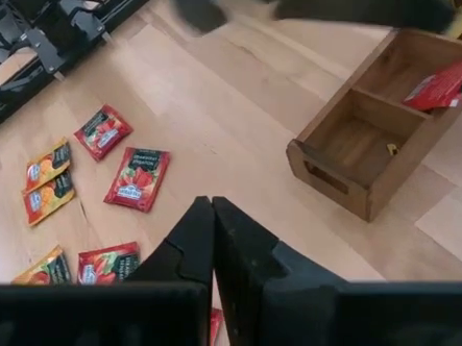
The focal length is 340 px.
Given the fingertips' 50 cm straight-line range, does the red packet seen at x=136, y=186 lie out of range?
no

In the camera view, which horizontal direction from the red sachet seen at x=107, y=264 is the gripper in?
right

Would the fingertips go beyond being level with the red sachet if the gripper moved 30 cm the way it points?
yes

